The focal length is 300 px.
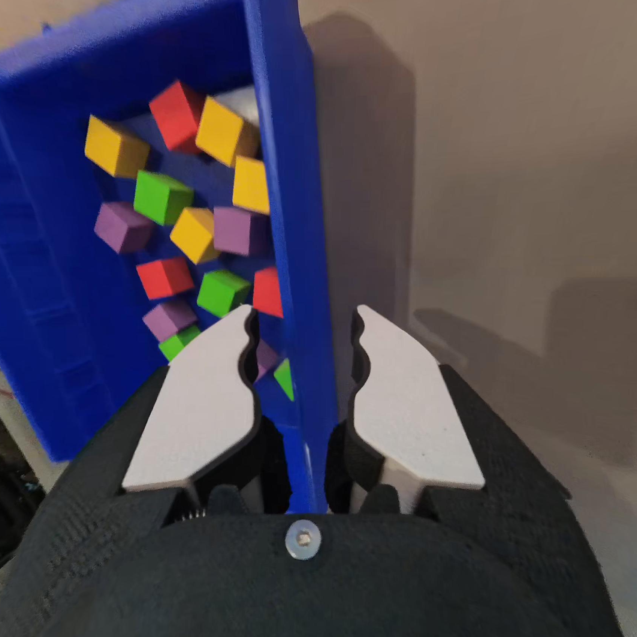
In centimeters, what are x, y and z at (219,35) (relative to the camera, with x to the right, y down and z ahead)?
(-4.9, -13.7, 15.2)

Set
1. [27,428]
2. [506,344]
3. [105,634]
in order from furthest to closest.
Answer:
[27,428], [506,344], [105,634]

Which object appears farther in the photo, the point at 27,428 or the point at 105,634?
the point at 27,428

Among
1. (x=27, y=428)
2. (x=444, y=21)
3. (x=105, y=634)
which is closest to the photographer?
(x=105, y=634)

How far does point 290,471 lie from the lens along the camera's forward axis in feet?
0.817

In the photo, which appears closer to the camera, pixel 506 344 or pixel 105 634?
pixel 105 634

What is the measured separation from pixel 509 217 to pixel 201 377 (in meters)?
0.181

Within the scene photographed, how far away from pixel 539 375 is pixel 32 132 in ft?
1.210

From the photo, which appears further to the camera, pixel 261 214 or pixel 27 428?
pixel 27 428

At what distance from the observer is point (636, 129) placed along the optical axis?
5.90 inches

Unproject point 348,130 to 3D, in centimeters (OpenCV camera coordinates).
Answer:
(1.7, -10.8, 18.2)

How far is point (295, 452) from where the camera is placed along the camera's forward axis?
0.258 m

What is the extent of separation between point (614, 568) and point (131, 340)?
1.422ft

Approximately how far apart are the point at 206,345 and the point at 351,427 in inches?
2.18

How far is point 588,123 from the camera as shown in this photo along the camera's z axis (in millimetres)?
154

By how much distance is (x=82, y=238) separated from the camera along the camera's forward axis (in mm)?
231

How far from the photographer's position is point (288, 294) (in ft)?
0.424

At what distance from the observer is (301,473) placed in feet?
0.798

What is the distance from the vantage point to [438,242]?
18.8 cm

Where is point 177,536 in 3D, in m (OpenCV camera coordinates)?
(-0.023, 0.036, 0.047)

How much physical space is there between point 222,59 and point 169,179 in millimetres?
80

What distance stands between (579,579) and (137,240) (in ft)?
0.912

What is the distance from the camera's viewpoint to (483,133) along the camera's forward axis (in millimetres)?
165
